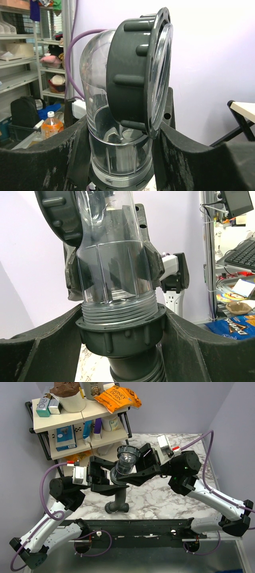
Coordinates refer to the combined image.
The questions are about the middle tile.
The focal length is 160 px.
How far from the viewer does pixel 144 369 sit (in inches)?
4.31

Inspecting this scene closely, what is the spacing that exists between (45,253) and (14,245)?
15.5 cm

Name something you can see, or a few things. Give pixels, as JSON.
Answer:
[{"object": "clear fitting", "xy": [115, 270]}]

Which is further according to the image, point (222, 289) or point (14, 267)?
point (222, 289)

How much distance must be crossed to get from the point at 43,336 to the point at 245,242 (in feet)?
2.885

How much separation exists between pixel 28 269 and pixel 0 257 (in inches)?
5.89

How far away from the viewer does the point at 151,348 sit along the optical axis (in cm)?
10.9

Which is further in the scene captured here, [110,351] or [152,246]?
[152,246]

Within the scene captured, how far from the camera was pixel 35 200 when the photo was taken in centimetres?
69.0

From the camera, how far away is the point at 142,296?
0.103 metres

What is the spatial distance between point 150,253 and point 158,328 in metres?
0.053

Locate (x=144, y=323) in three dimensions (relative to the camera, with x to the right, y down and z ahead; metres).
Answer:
(0.010, 0.022, 0.097)

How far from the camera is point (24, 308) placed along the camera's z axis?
2.966 ft

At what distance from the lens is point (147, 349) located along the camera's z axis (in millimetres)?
100

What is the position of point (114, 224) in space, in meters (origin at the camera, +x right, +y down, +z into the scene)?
(-0.009, -0.041, 0.099)

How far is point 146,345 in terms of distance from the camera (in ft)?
0.324

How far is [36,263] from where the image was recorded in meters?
0.802
